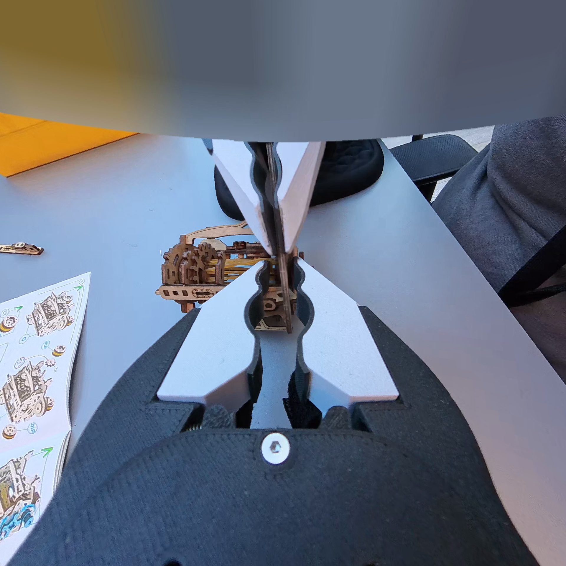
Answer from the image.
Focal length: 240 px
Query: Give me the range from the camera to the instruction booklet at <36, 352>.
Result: The instruction booklet at <36, 352> appears at a camera distance of 21.9 cm.
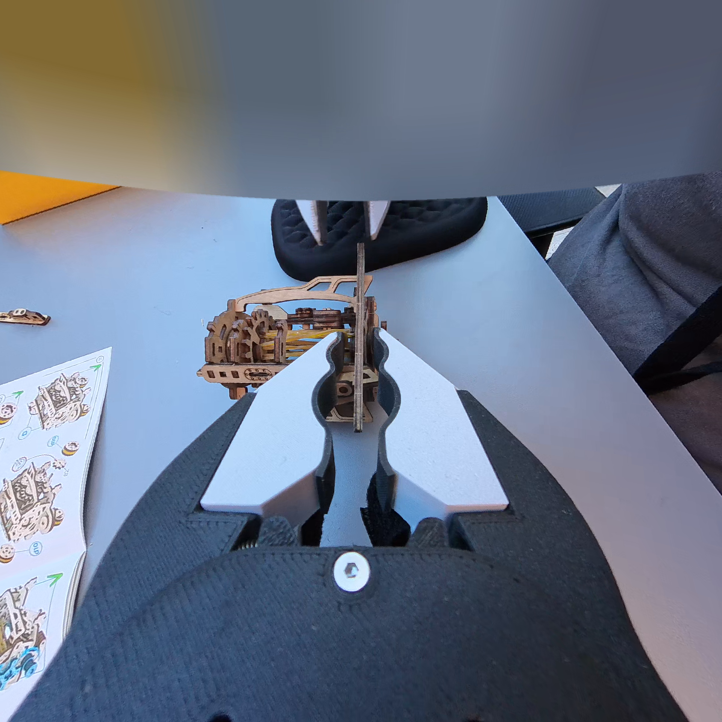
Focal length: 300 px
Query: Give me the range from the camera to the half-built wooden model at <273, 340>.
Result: The half-built wooden model at <273, 340> appears at a camera distance of 16.3 cm.
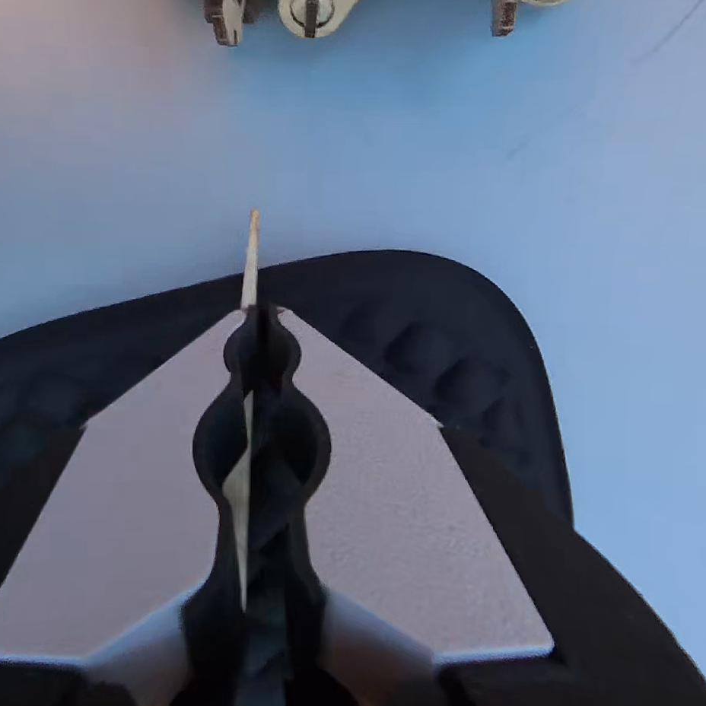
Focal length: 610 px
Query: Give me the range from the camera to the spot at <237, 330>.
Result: The spot at <237, 330> appears at a camera distance of 12.0 cm.
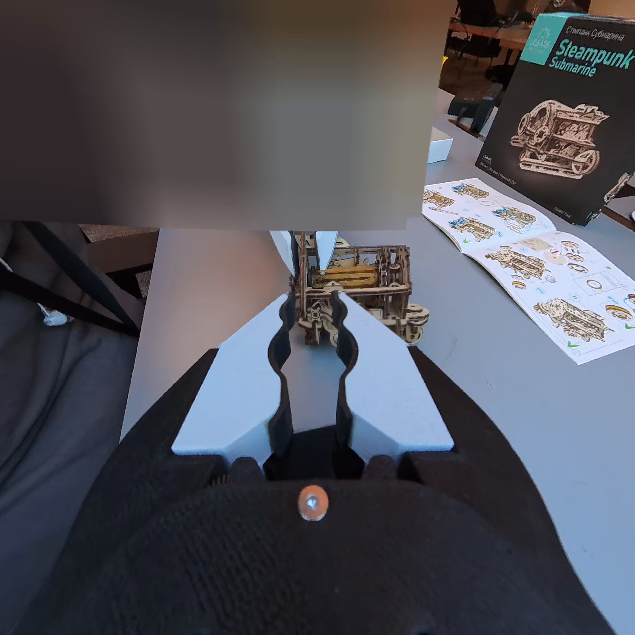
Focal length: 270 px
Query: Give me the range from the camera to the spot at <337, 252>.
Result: The spot at <337, 252> appears at a camera distance of 20.7 cm.
